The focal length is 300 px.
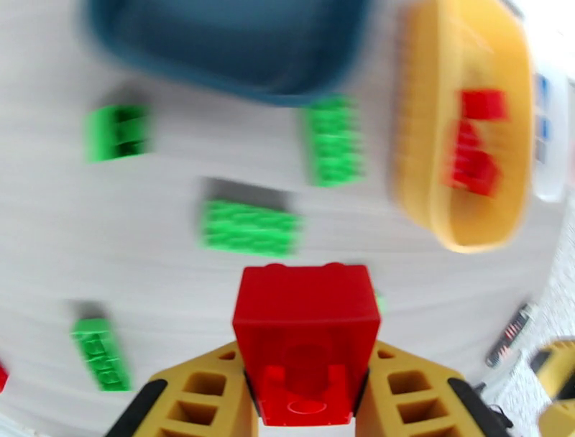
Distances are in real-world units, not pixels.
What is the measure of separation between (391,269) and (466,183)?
0.12 meters

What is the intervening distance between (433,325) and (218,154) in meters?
0.32

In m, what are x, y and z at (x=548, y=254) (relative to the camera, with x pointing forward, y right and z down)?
(0.478, 0.557, 0.092)

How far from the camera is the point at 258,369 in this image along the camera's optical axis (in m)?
0.07

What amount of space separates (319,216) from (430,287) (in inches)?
6.79

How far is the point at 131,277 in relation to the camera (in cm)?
18.7

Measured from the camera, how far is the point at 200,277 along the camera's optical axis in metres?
0.21

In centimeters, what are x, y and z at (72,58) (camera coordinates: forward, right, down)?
(13.6, -15.4, -10.5)

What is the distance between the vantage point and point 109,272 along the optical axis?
0.589 ft

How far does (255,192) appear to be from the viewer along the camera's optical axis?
0.21m

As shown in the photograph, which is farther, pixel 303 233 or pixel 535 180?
pixel 535 180

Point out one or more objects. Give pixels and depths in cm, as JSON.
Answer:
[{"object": "yellow tub", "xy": [432, 208], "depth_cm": 19.5}, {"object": "red brick", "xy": [306, 323], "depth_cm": 6.0}]

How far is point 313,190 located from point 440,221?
3.81 inches

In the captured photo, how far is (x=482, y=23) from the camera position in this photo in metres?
0.22

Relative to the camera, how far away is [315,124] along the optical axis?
0.643ft

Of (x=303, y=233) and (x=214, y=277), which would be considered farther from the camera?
(x=303, y=233)

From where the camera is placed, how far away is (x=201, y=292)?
21.0cm

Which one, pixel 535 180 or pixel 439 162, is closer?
pixel 439 162
